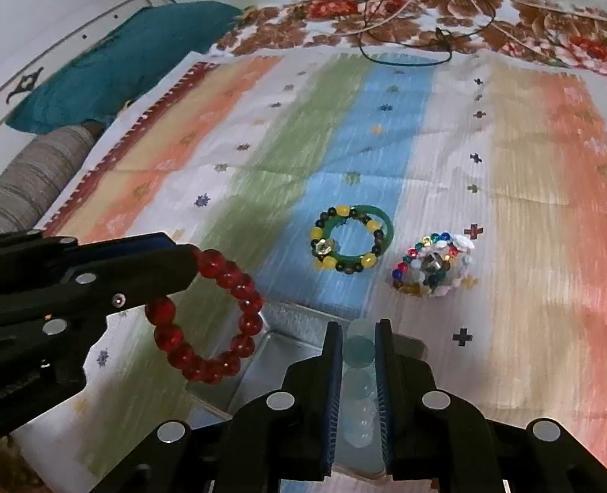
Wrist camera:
**Let me know the depth of the surface at (229, 398).**
26.7 cm.

**What's the camera depth reading for the surface at (487, 397)?**
22.2 cm.

**How far into the scene is the surface at (491, 7), counting from the camera?**
62.4 cm.

**What's the depth to the surface at (438, 82)?**
51.8 cm.

**How far is the surface at (324, 297) from me, looking through this camera?**
32.1 cm.

**What is the depth value of the surface at (162, 357)?**
30.9 cm.

**Is the gap between the camera and the surface at (238, 42) smaller than 180 cm?**
Yes.

